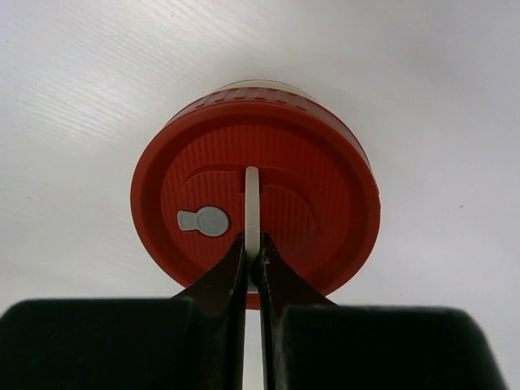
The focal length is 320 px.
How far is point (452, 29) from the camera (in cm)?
22.2
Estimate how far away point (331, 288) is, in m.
0.161
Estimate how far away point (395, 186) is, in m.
0.268
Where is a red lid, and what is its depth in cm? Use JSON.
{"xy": [320, 206], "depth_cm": 14.4}
